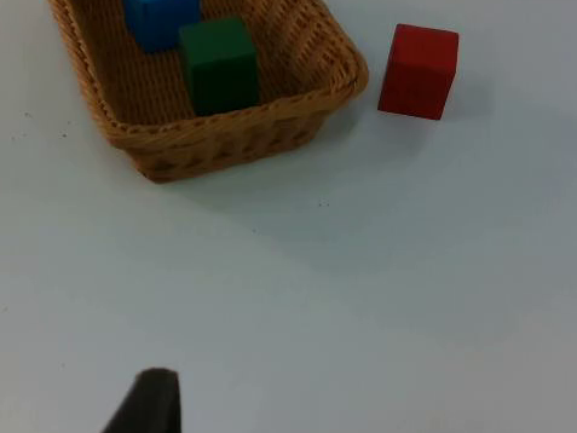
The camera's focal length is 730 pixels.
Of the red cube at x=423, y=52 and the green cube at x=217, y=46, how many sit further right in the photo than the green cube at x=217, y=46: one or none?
One.

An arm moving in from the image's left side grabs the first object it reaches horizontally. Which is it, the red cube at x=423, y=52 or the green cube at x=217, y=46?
The green cube.

